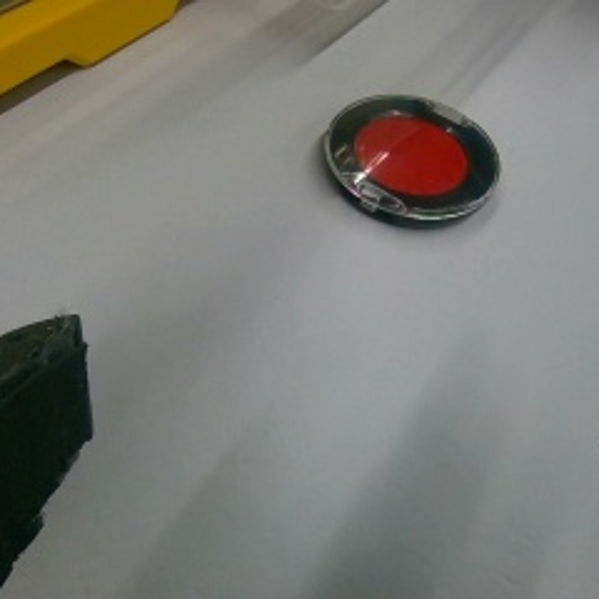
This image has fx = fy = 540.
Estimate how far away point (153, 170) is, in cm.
18.7
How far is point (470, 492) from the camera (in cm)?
13.5
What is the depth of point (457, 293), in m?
0.170
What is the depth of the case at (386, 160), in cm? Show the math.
True size ≈ 6.3 cm
Opposite edges: (325, 160), (497, 160)
Size in pixels = 497 - 325 = 172 px
Depth = focal length · true size / size in pixels = 540 · 6.3 / 172 = 19.8 cm
